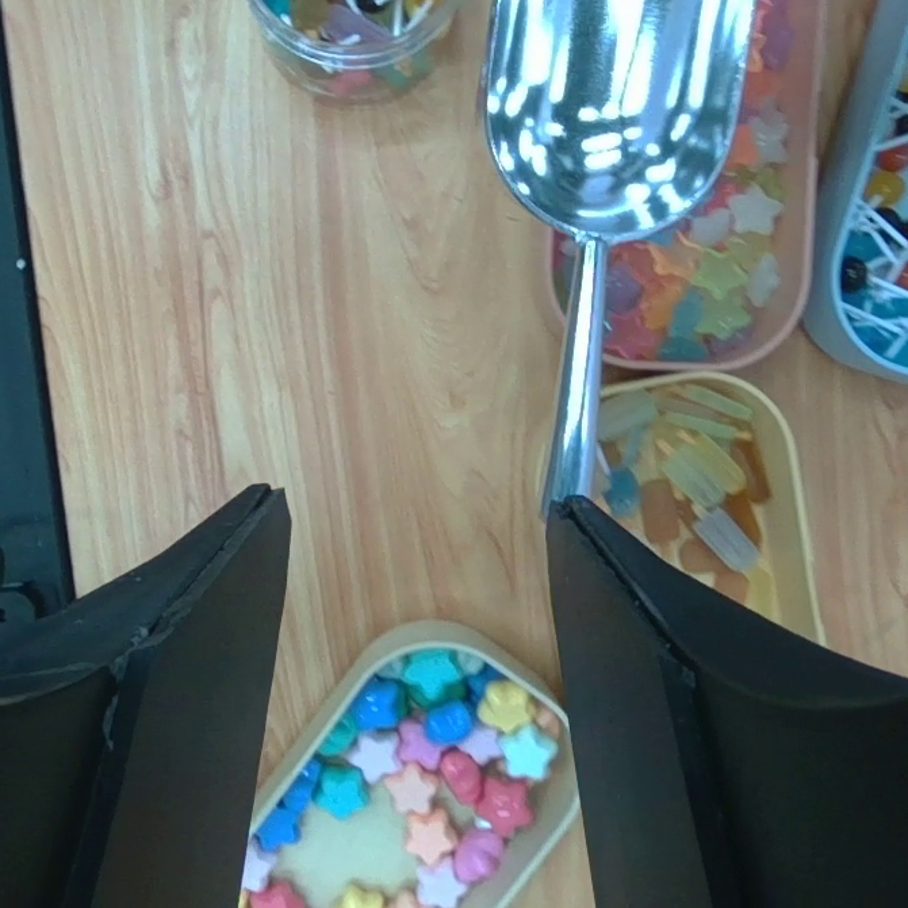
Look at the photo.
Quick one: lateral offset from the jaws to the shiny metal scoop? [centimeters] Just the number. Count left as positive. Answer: -4.3
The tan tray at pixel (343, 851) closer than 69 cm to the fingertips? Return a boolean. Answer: true
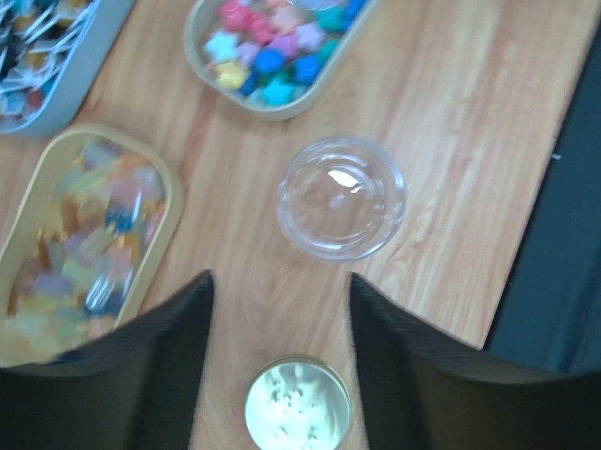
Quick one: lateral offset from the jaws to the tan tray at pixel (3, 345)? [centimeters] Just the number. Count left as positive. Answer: 21.4
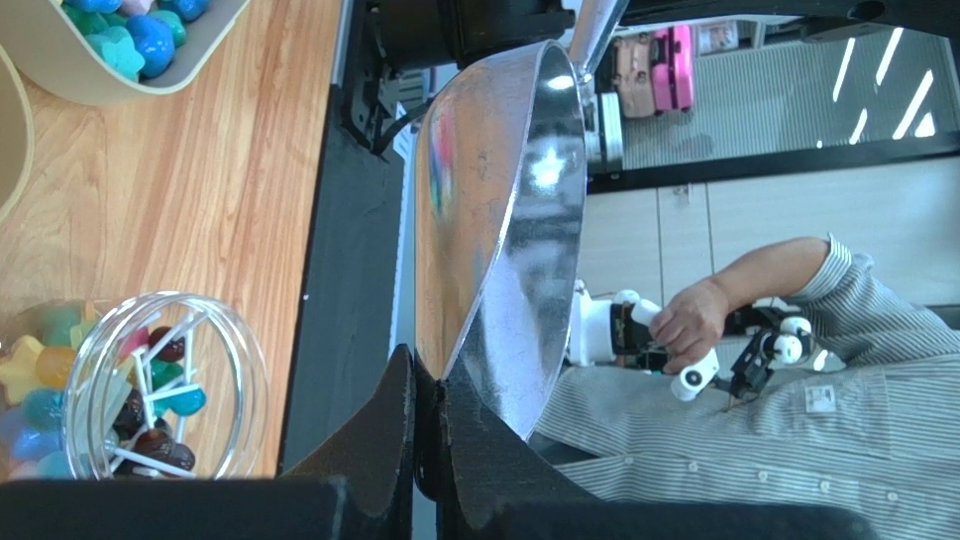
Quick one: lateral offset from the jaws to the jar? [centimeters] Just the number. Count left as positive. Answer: 10.7
